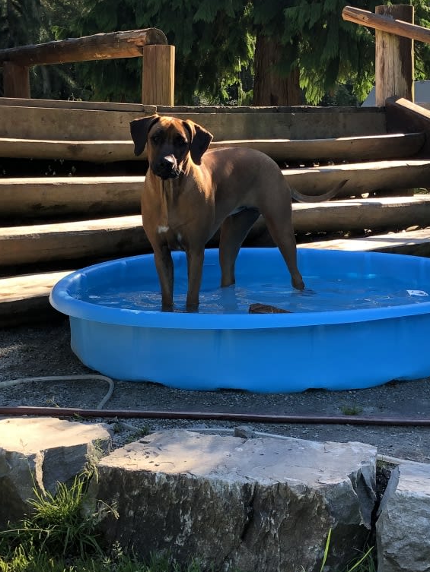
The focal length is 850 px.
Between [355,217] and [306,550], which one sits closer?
[306,550]

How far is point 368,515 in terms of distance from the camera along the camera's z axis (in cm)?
270

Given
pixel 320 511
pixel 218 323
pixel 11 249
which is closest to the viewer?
pixel 320 511

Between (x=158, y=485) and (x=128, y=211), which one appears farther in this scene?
(x=128, y=211)

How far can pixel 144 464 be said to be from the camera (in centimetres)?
284

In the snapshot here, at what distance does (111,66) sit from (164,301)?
11130 millimetres

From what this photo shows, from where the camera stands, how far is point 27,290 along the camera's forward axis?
549 cm

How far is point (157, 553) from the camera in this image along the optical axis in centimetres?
273

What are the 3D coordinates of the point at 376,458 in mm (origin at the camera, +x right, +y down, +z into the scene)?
(564, 603, 2933)

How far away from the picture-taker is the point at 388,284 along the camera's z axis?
641cm

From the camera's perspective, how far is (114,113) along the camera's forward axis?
7294mm

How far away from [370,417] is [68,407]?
4.65 feet

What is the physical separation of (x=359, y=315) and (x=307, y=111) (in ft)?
17.0

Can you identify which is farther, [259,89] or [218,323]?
[259,89]

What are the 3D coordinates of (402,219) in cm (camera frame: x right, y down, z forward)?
(183, -64, 830)

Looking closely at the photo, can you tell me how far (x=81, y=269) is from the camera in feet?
18.8

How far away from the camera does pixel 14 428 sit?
3240 millimetres

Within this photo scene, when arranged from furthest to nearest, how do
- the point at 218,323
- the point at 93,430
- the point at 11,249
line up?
the point at 11,249
the point at 218,323
the point at 93,430

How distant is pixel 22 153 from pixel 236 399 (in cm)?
325

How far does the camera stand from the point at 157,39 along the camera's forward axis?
8022 mm

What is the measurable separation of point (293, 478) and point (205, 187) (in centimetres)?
265

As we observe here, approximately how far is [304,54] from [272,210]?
383 inches

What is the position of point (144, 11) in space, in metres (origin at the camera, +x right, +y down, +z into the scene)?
(-1.25, -4.85, 15.18)
